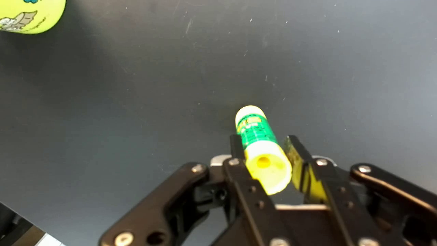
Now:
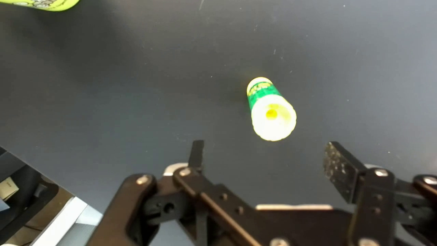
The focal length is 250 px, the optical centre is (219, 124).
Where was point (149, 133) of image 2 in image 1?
[131, 164]
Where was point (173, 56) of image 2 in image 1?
[158, 81]
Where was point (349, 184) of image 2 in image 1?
on the gripper
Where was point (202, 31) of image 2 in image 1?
[188, 56]
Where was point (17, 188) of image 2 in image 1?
out of view
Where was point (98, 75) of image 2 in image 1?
[76, 102]
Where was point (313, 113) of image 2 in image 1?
[309, 143]
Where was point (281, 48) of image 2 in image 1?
[273, 74]
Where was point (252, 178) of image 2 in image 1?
hidden
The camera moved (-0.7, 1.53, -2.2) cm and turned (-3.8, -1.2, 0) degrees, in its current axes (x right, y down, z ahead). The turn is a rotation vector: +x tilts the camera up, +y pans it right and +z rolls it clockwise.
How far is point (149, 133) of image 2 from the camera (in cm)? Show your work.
Same point in image 1: (131, 164)
Lens distortion: small
Without the rotation = (131, 164) rotated by (3.8, 1.2, 0) degrees = (138, 147)
Disparity in y = 147 - 133 = 14 px
Pixels from centre = 147 - 124 = 23 px
Depth = (focal length * move down - pixels from centre * move ahead) / disparity = (250 * 1.53 - 23 * (-2.2)) / 14 = (382.5 - (-50.6)) / 14 = 433.1 / 14 = 30.9 cm
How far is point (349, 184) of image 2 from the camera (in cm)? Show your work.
Same point in image 1: it moves with the camera, so can't triangulate
Depth by eye ≈ 13.3 cm
